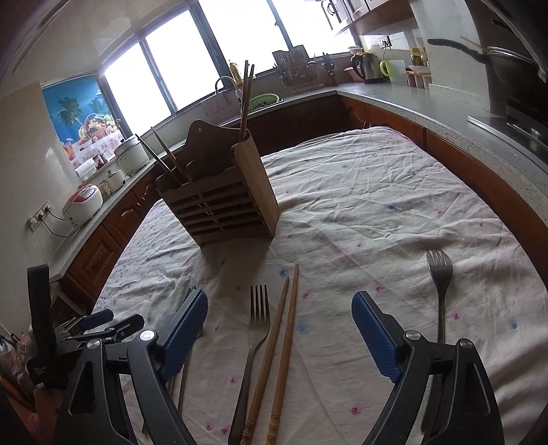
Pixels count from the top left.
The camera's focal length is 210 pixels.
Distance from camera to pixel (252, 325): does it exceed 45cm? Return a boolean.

false

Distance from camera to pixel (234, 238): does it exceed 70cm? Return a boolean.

false

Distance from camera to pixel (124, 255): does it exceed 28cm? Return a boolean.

true

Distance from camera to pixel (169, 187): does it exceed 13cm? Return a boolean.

true

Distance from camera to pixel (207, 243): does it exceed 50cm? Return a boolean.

false

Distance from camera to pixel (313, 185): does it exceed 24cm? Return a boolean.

true

